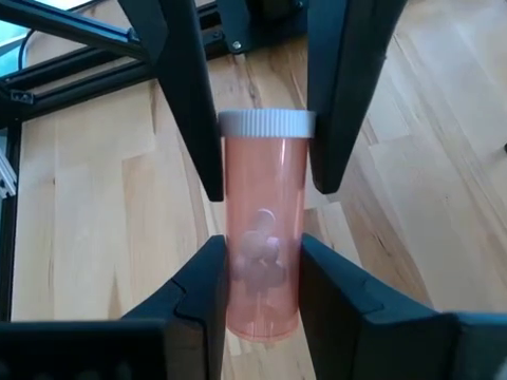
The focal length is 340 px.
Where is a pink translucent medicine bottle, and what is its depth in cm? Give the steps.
Location: (263, 232)
Opposite edges: (266, 109), (266, 340)
Span in pixels = 340 - 109 = 231 px
Physical span ≈ 6.2 cm
Depth = focal length * physical span / span in pixels = 340 * 6.2 / 231 = 9.1 cm
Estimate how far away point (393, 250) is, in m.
0.301
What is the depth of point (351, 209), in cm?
32.2
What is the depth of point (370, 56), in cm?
7.3
